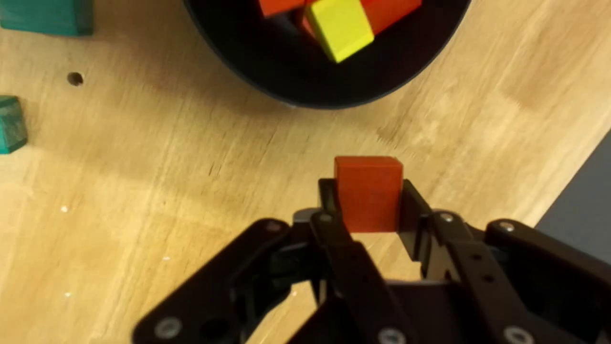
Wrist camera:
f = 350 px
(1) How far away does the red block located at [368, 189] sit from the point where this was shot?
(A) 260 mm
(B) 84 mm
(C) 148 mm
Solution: C
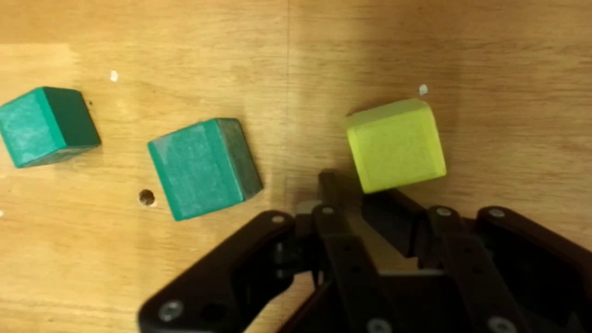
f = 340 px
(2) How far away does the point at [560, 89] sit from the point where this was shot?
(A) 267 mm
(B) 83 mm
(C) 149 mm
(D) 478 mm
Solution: C
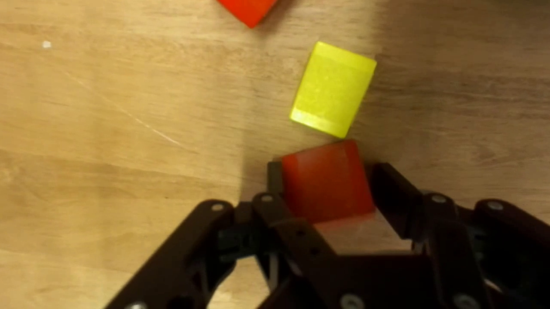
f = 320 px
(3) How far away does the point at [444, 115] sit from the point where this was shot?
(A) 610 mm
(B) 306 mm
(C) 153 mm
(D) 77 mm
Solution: C
